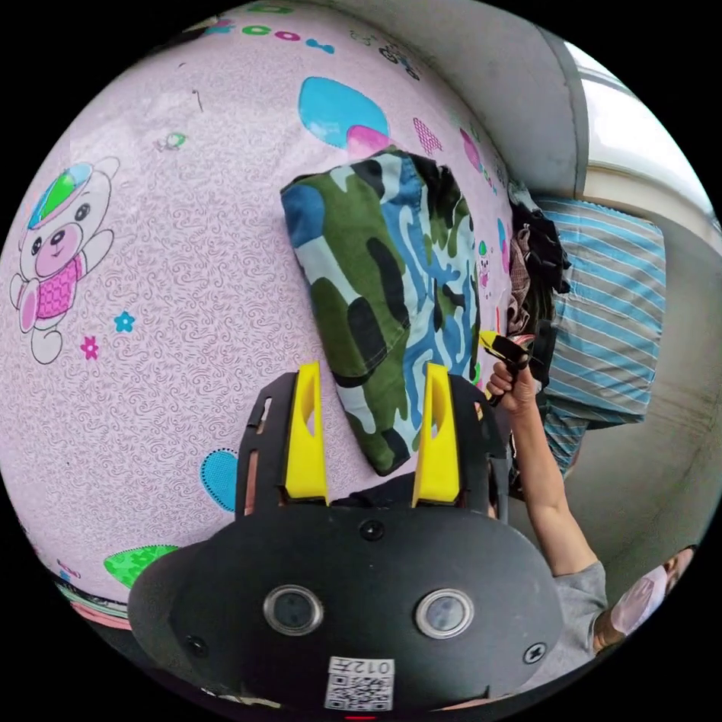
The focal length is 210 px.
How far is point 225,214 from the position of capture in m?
0.123

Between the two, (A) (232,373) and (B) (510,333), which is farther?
(B) (510,333)

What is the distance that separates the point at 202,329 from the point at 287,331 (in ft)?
0.235

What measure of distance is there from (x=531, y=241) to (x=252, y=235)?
1.069m

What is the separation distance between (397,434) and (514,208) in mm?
1205

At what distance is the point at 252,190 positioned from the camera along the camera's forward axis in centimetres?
13.0

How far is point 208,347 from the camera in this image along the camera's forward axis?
13.8 cm

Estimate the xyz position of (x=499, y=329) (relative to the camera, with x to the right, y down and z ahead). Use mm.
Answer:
(536, -126, 723)

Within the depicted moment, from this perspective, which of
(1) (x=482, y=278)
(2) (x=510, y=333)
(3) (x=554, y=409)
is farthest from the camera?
(3) (x=554, y=409)

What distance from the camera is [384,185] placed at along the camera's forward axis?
15.0cm

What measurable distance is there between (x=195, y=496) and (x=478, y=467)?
0.729 ft

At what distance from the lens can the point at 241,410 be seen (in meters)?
0.163

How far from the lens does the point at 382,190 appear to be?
0.149 metres

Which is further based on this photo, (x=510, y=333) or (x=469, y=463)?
(x=510, y=333)

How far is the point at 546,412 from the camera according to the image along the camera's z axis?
1.010 m

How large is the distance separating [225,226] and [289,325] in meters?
0.099

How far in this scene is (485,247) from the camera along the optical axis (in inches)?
19.49

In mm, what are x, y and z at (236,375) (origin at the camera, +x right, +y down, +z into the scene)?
(-101, 11, 156)

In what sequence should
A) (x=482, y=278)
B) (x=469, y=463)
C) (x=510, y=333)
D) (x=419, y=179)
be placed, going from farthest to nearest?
(x=510, y=333), (x=482, y=278), (x=419, y=179), (x=469, y=463)

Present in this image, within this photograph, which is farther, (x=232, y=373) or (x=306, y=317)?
(x=306, y=317)

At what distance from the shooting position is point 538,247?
64.8 cm

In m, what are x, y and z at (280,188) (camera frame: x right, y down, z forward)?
(-0.070, -0.150, 0.145)

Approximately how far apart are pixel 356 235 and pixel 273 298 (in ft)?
0.273
